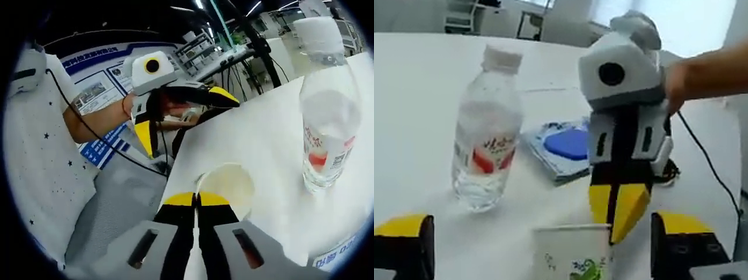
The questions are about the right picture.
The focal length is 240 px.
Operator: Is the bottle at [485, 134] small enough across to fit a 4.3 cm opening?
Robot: Nope.
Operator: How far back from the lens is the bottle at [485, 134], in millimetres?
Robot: 203
